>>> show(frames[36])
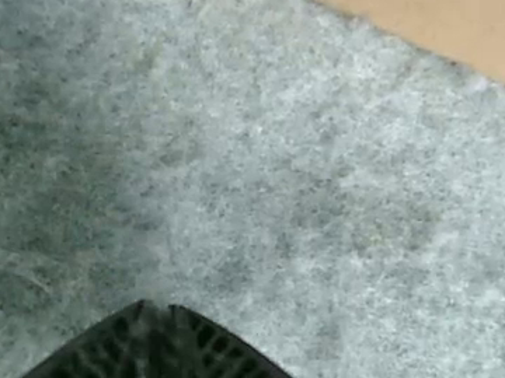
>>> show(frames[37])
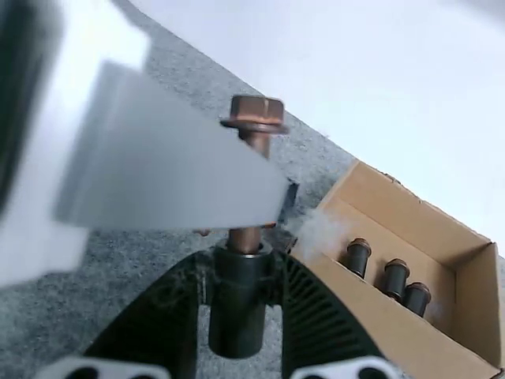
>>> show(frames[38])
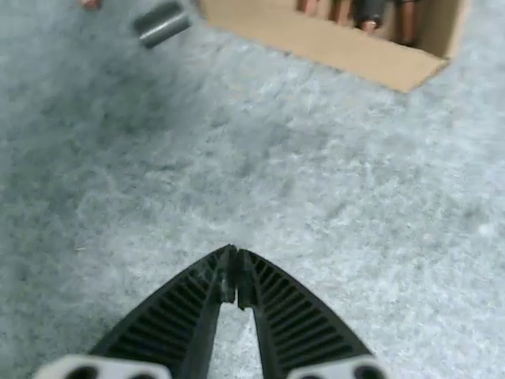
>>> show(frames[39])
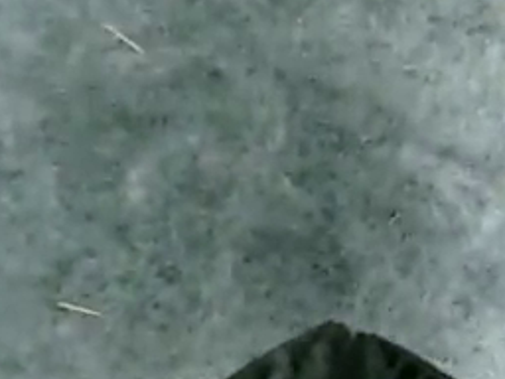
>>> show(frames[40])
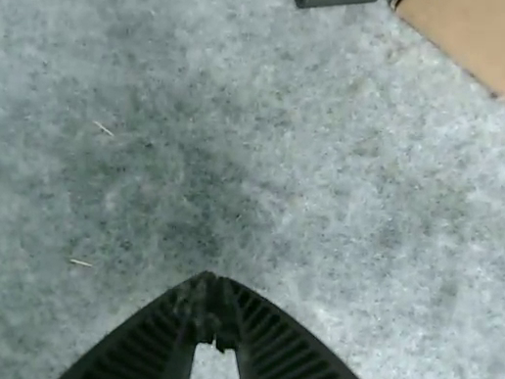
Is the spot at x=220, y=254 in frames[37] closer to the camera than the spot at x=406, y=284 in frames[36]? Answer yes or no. Yes
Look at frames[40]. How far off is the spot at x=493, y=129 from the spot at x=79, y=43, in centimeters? Approximately 17.5 cm
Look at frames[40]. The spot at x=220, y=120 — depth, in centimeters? Approximately 17.3 cm
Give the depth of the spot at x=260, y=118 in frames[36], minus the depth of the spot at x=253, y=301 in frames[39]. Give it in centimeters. 2.4 cm
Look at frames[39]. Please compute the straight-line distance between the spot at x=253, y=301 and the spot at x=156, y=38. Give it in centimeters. Approximately 5.2 cm
